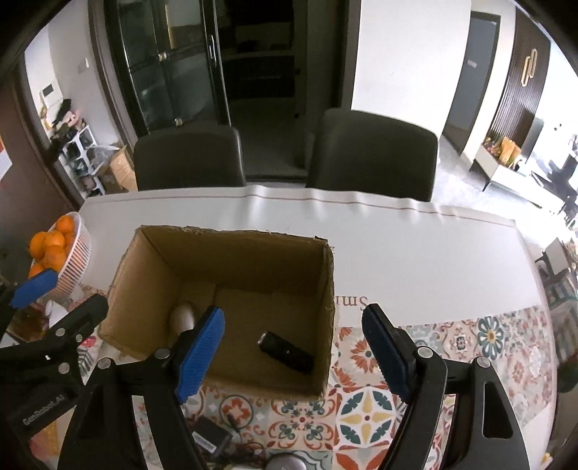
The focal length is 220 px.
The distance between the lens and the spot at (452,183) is 172.0 centimetres.
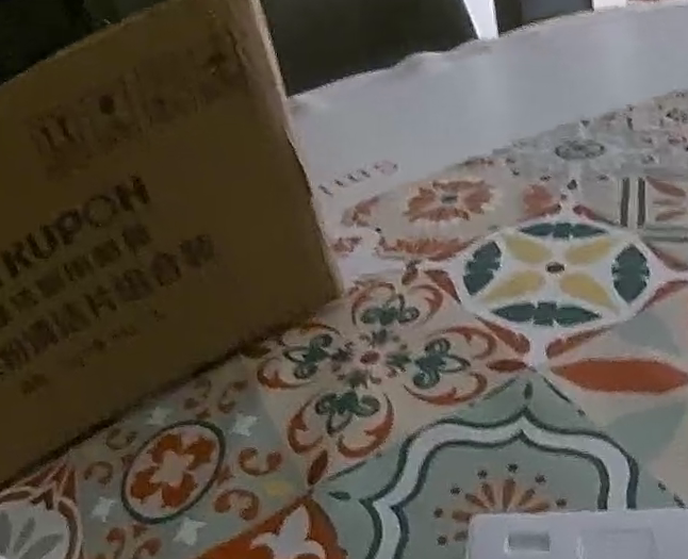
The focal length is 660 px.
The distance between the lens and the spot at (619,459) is 18.6 centimetres.
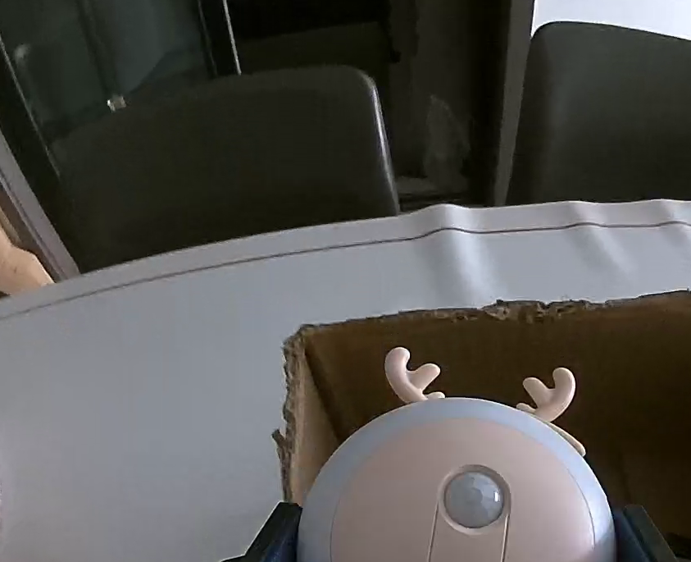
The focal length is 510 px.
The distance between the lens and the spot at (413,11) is 128.6 centimetres.
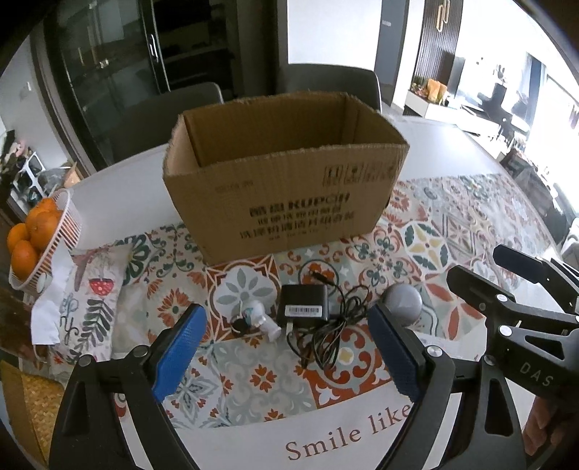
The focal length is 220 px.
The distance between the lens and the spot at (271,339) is 21.5 centimetres.
